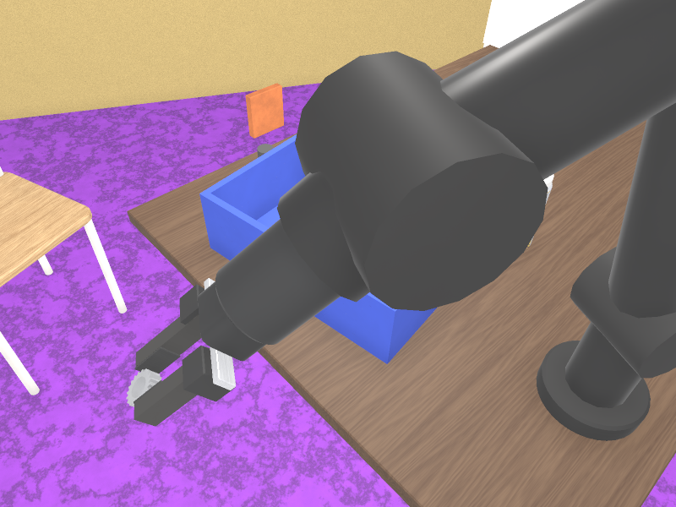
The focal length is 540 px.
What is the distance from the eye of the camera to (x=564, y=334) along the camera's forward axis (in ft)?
2.707

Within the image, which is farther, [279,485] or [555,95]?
[279,485]

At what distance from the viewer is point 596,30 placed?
0.292 metres

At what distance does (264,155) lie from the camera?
94.0 cm

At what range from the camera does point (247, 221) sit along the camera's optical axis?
81.4 cm

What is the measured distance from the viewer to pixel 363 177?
27.0 centimetres

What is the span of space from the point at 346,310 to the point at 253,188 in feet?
1.008

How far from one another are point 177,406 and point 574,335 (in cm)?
65.7

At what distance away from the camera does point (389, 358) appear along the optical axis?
77.6 centimetres

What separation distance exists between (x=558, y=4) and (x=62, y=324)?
184.8cm

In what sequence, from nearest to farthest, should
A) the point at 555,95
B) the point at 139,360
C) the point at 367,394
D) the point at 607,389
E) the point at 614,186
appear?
the point at 555,95
the point at 139,360
the point at 607,389
the point at 367,394
the point at 614,186

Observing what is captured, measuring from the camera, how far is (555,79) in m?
0.287

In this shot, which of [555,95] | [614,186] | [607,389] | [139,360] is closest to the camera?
[555,95]

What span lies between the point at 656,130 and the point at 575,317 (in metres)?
0.492

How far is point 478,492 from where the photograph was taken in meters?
0.650

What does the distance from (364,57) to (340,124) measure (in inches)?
2.06

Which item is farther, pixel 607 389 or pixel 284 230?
pixel 607 389

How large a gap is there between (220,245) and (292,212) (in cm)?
62.8

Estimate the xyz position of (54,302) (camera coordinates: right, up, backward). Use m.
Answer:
(-1.034, -0.177, -1.957)

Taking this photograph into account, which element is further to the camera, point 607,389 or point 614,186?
point 614,186

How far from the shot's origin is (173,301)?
6.472 ft

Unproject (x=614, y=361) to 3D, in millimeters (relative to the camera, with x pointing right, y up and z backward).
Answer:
(328, -128, -636)

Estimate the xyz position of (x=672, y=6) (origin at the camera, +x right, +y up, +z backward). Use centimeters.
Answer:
(18.2, 13.5, -29.3)
